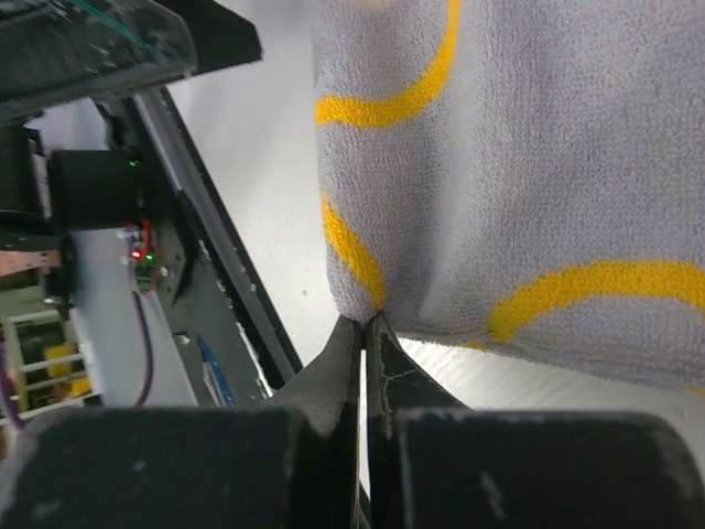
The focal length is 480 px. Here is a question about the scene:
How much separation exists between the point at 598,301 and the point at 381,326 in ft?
0.175

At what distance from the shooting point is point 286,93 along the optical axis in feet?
0.746

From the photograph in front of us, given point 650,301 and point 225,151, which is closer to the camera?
point 650,301

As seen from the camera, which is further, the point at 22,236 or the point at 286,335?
the point at 22,236

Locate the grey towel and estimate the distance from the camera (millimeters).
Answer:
(609, 165), 112 millimeters

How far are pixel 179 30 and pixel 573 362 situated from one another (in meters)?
0.132

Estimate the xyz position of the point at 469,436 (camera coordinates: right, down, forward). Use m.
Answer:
(0.008, 0.012, 0.032)

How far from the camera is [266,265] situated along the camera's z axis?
0.881 feet

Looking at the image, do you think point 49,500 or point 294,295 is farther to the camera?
point 294,295

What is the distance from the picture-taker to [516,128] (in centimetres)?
12.5

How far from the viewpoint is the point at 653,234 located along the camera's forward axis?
10.6cm

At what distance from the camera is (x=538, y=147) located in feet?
0.402

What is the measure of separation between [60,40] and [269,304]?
0.178m

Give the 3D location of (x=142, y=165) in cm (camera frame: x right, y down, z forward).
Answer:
(-16.2, -7.6, 37.3)

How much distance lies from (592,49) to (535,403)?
10.1 centimetres

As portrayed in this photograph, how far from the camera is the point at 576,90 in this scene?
11.7 cm

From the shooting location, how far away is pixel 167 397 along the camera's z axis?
44.3cm

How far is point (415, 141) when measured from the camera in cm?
14.1
